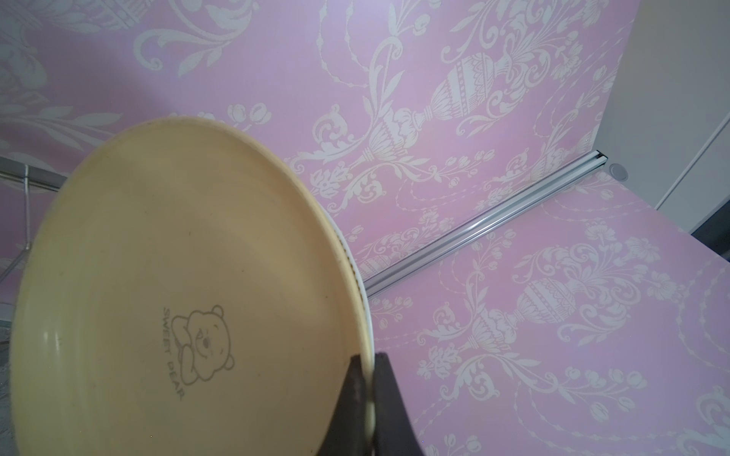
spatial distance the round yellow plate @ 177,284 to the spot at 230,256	4 centimeters
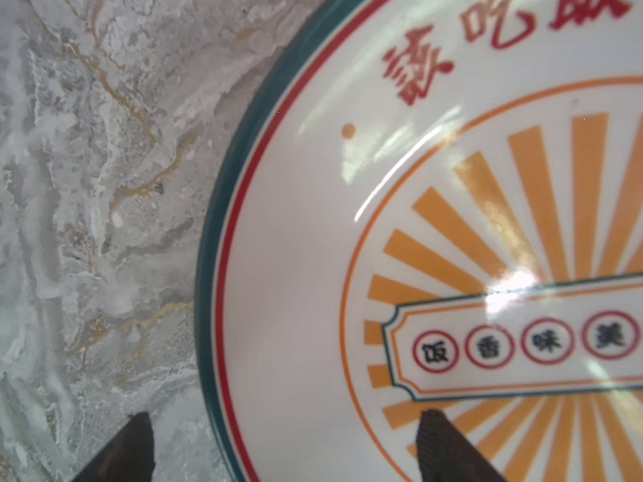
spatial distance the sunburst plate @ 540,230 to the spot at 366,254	4 centimeters
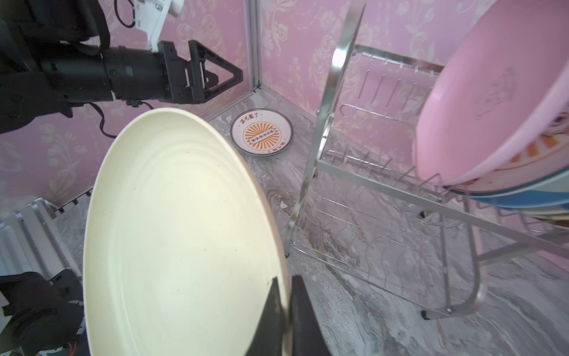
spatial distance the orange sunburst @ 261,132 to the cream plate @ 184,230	55 centimeters
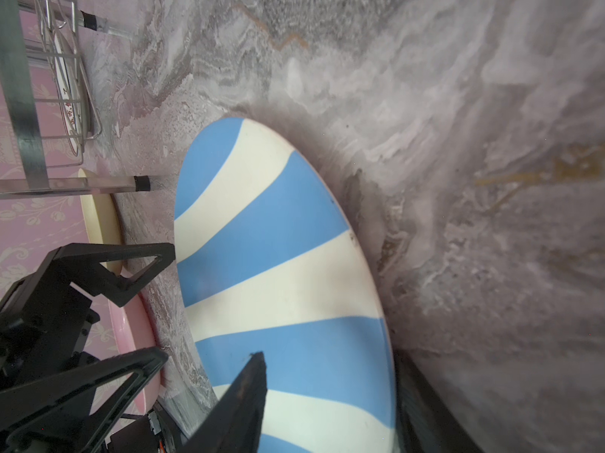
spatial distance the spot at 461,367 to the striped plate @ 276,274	9 centimeters
